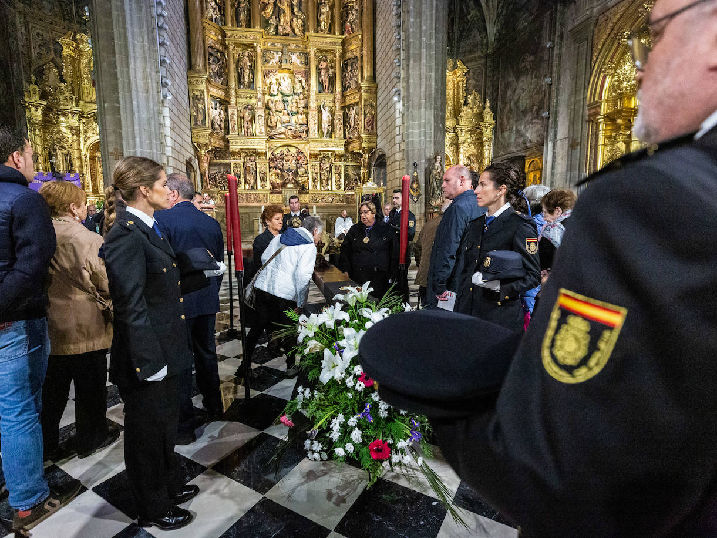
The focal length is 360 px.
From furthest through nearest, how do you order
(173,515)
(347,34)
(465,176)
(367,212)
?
(347,34)
(367,212)
(465,176)
(173,515)

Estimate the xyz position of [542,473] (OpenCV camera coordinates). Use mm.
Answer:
(220, 244, 436)

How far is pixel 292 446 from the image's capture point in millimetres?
2378

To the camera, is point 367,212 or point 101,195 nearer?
point 367,212

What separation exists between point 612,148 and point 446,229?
1090 cm

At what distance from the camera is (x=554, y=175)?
41.4 feet

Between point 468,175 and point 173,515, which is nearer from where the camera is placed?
point 173,515

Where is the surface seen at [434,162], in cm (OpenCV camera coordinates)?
(230, -322, 1098)

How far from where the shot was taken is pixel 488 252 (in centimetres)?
240

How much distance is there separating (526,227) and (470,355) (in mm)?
2181

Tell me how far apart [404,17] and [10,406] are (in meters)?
12.9

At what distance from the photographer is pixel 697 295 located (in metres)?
0.38

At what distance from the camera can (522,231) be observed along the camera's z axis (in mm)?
2443

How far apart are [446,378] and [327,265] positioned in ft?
15.7

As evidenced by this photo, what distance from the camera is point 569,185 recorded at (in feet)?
38.9

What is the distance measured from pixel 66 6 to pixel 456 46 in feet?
56.1

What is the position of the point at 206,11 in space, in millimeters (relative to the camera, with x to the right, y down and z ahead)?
(-6047, -10263, 14282)

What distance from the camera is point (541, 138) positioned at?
14.3 m

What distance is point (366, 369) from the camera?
21.9 inches

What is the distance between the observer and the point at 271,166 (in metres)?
16.2

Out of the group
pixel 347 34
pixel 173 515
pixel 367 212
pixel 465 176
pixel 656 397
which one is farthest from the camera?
pixel 347 34

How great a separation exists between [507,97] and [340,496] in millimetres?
18287

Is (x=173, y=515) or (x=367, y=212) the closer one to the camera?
(x=173, y=515)
